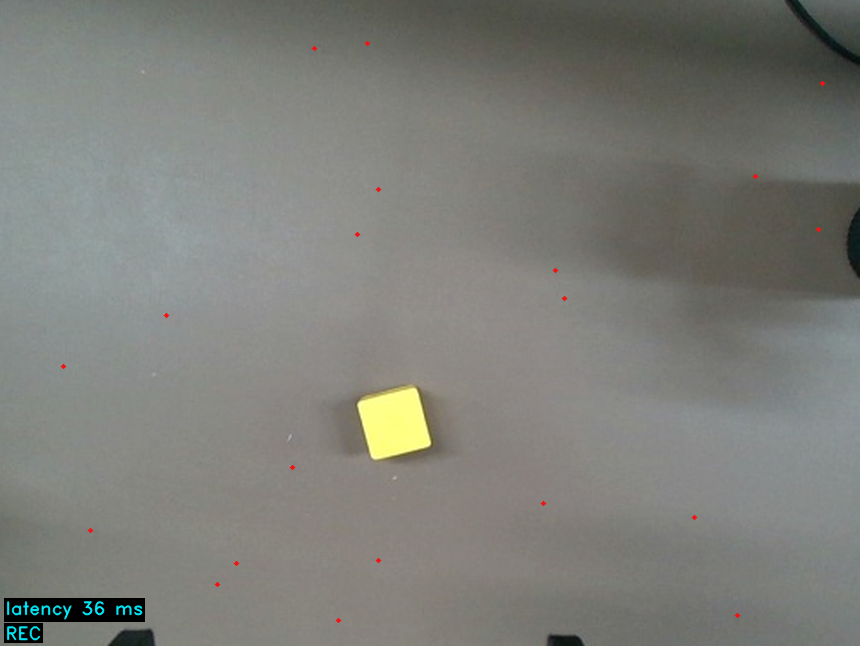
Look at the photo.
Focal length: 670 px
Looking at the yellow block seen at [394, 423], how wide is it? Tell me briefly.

The real-world width of the yellow block seen at [394, 423] is close to 52 millimeters.

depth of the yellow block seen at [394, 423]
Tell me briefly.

From the viewpoint of this photo, the yellow block seen at [394, 423] is 535 millimeters away.

